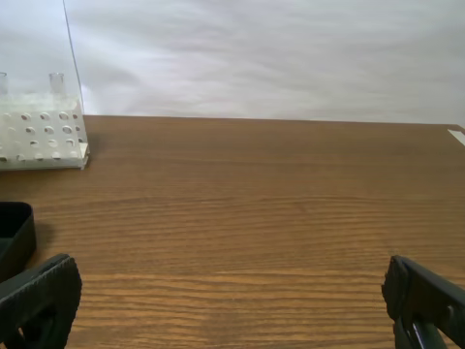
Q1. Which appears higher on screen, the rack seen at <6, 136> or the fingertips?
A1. The rack seen at <6, 136>.

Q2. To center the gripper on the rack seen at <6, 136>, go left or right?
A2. left

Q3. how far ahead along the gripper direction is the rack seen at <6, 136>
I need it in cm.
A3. Roughly 28.2 cm.

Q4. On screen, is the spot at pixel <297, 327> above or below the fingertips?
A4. Below.

